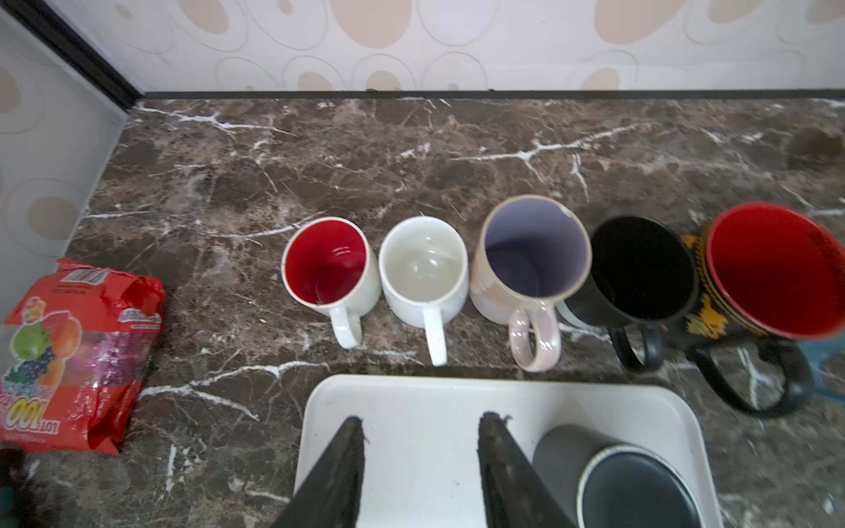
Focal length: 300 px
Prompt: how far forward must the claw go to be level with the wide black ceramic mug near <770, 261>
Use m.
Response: 0.175 meters.

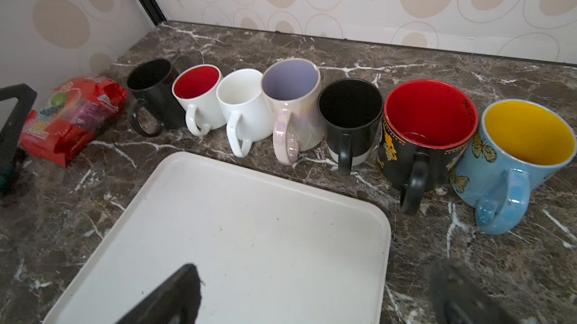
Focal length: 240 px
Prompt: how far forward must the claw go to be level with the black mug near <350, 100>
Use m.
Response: 0.283 meters.

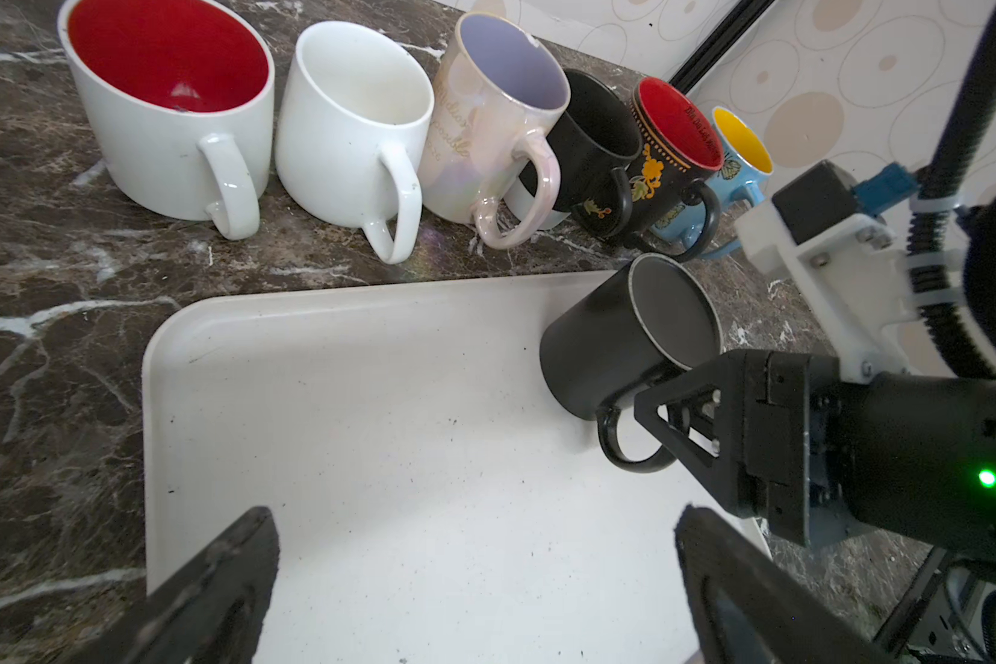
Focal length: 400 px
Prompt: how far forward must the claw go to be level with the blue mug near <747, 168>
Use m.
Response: 0.333 meters.

